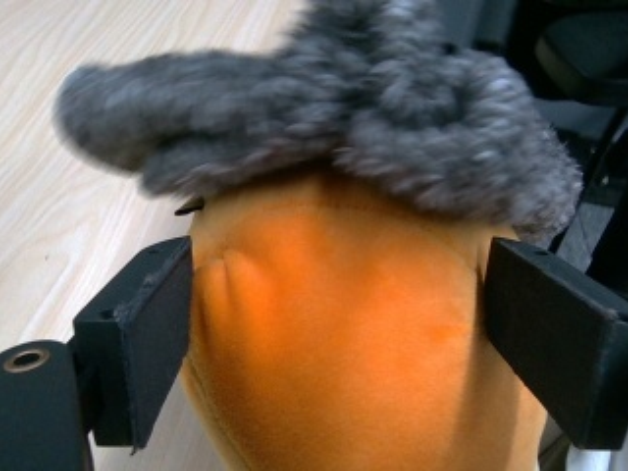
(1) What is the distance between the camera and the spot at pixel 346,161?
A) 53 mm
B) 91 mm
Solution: B
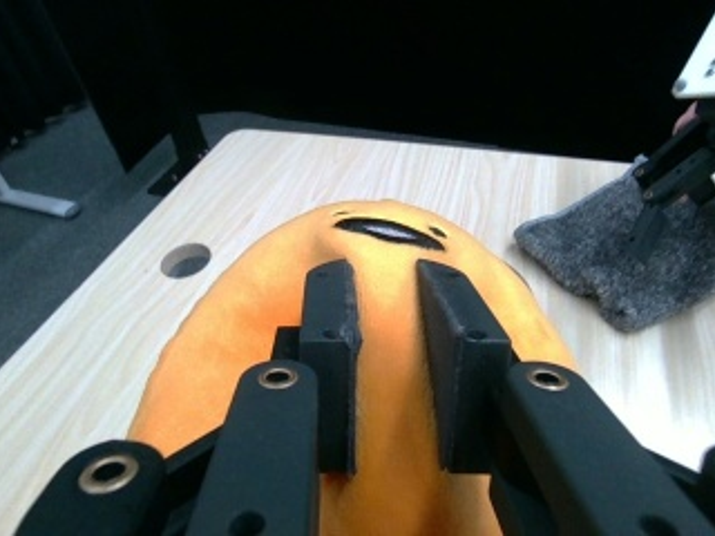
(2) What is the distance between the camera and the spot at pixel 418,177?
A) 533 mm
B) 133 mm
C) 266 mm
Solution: A
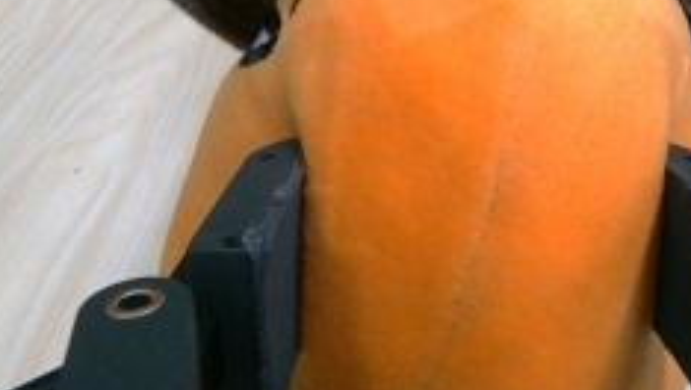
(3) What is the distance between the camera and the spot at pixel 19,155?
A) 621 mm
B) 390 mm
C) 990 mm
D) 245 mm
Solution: D
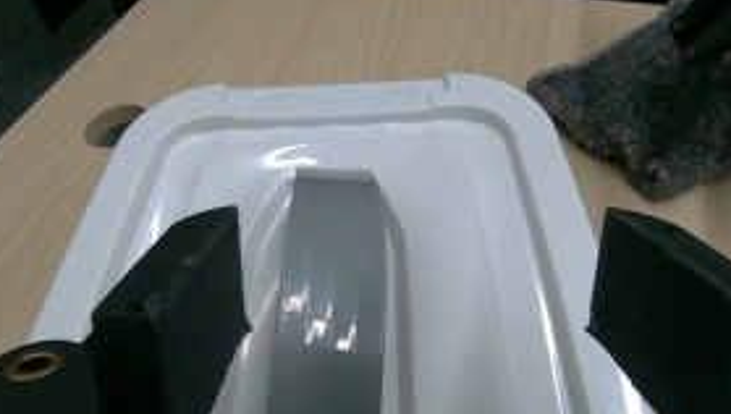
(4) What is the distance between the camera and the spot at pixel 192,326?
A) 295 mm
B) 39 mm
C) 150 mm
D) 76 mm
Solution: D
